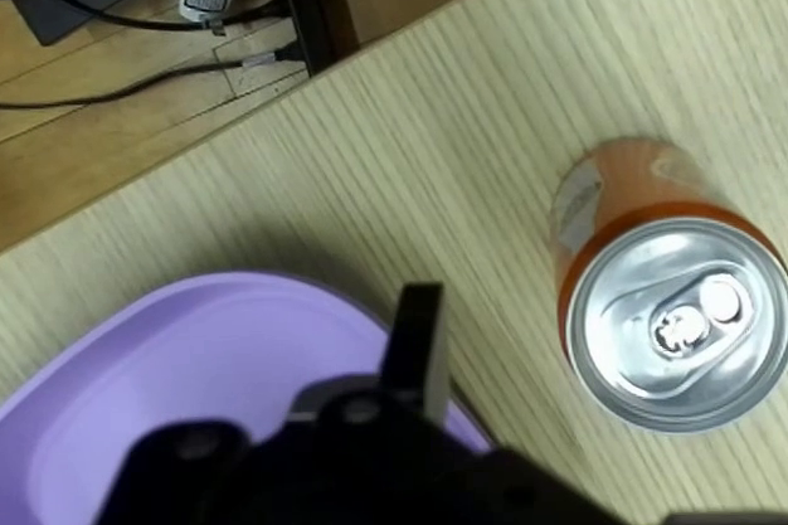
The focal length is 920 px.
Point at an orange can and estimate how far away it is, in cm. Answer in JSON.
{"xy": [679, 310], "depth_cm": 21.2}
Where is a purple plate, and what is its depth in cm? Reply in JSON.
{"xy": [225, 341], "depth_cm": 32.3}
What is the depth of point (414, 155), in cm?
31.0
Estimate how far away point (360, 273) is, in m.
0.320
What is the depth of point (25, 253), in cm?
31.9
